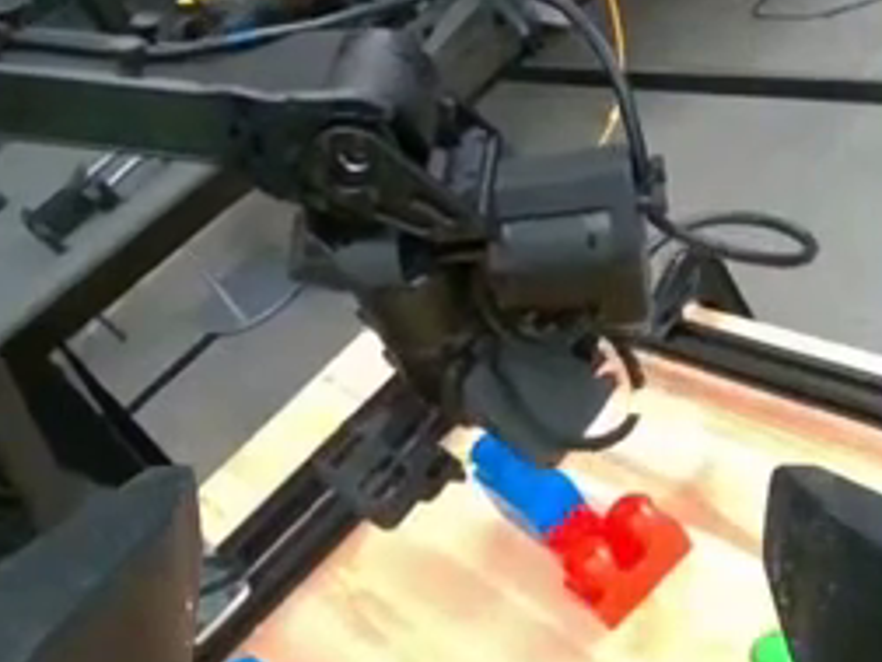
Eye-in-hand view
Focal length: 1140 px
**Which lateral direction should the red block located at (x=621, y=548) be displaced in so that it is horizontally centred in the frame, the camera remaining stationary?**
Left

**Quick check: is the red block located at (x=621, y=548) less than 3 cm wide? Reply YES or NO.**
NO

